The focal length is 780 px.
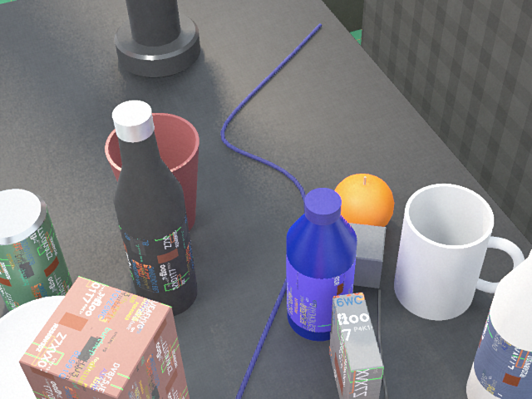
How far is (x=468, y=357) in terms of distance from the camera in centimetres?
70.8

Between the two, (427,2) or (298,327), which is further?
(427,2)

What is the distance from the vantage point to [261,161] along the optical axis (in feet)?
2.913

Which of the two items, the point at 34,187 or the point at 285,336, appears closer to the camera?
the point at 285,336

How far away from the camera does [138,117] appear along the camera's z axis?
1.955ft

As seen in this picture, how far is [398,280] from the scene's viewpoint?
0.741m

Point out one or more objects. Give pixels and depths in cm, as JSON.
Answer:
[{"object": "box", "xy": [354, 349], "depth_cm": 61.3}, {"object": "can", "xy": [29, 251], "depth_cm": 67.7}]

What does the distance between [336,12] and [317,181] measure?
66.53 inches

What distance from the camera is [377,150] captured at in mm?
900

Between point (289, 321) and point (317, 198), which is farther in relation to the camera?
point (289, 321)

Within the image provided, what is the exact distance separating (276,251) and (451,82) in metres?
0.551

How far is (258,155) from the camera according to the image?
2.952 ft

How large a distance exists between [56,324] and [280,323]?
279 mm

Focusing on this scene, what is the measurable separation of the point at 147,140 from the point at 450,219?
1.005 feet

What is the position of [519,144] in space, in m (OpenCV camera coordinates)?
(0.356, -0.078, 1.091)

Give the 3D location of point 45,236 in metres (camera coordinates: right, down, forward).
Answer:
(-0.195, 0.033, 0.686)

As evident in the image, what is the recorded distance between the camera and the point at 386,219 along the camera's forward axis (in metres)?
0.782

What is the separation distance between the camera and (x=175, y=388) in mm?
566
